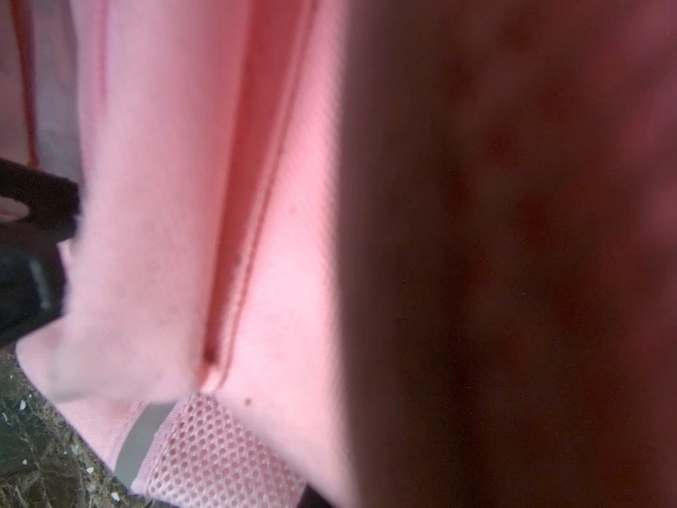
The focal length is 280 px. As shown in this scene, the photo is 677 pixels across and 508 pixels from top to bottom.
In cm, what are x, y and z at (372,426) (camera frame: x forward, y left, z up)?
(7.9, -1.0, -4.6)

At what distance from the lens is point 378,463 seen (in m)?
0.067

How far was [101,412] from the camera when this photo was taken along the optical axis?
111mm

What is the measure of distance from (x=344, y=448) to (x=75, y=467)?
0.221 m

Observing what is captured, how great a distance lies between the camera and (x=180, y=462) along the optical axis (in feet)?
0.355

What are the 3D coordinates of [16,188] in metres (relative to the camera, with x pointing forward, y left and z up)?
(0.075, 0.079, 0.015)

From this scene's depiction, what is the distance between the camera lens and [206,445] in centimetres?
10.9

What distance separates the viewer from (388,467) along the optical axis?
77 millimetres

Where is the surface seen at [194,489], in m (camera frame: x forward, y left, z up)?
(0.107, 0.054, -0.083)

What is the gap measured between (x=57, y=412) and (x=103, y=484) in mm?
60

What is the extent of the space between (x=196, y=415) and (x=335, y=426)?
6.4 centimetres

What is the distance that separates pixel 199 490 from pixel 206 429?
20 mm

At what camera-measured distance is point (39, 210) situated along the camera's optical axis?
0.079m

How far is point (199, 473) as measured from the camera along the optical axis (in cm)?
10.8

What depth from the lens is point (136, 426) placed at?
111 millimetres

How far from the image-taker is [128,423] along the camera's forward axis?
11.2 cm
